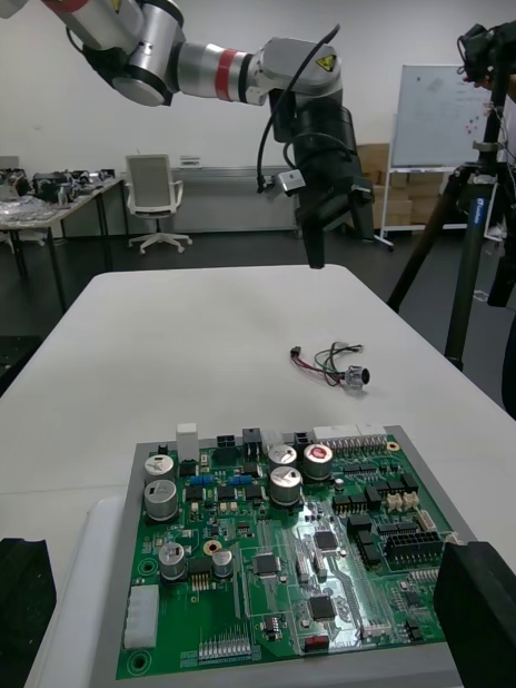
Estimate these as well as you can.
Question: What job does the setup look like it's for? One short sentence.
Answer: It looks like a robot setup for plugging a cable into an electronics board.

Question: Give me the range from the camera to the spot at pixel (x=125, y=290). A rough figure will do.
Answer: 1.1 m

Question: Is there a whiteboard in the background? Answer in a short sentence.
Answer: Yes, there's a whiteboard at the back right.

Question: From this vantage point, how far off is the spot at pixel (x=463, y=92)? A rough figure will do.
Answer: 4.1 m

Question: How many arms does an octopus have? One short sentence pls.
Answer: An octopus has eight arms.

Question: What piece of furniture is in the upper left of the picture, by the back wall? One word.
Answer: Chair

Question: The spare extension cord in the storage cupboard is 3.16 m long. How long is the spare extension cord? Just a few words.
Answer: 3.16 m long

